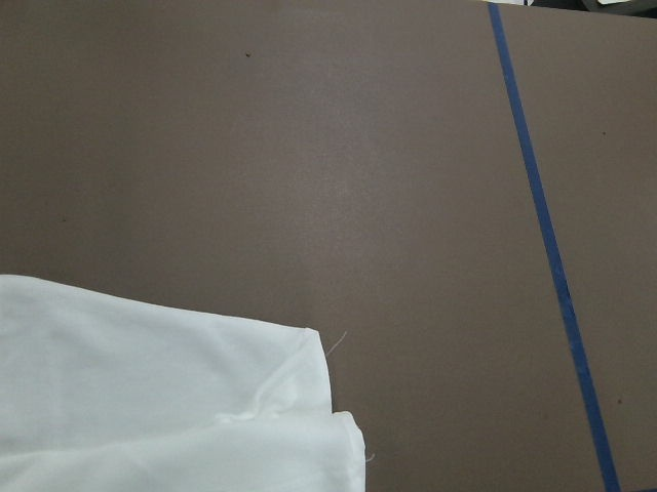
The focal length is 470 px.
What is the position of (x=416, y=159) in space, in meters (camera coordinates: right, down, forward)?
(0.064, -0.063, 0.350)

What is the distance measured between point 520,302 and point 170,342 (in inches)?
8.93

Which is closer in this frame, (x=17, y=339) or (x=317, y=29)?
(x=17, y=339)

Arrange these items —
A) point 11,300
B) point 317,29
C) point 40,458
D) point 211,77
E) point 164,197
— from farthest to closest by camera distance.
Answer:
1. point 317,29
2. point 211,77
3. point 164,197
4. point 11,300
5. point 40,458

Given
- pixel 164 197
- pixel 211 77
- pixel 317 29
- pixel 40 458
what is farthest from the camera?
pixel 317 29

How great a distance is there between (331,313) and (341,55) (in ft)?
0.68

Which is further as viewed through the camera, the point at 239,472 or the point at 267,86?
the point at 267,86

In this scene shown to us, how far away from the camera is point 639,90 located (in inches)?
16.55

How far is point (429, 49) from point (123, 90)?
9.47 inches

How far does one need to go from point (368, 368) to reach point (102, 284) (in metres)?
0.17

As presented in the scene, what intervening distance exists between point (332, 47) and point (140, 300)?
0.24m

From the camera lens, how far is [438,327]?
0.30 metres

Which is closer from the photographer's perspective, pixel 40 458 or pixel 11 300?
pixel 40 458

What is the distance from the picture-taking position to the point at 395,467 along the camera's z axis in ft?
0.89

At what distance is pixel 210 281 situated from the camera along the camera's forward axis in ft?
0.95

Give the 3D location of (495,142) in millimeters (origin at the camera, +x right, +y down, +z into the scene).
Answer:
(129, -79, 369)

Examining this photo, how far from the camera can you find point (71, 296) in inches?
10.63

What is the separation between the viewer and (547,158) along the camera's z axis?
1.223 ft

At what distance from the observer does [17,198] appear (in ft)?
0.94

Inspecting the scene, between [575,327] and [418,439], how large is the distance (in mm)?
137

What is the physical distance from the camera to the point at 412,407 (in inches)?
11.17

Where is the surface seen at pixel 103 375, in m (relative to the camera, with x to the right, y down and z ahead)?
(-0.123, 0.071, 0.257)

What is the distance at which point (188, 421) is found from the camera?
0.838ft
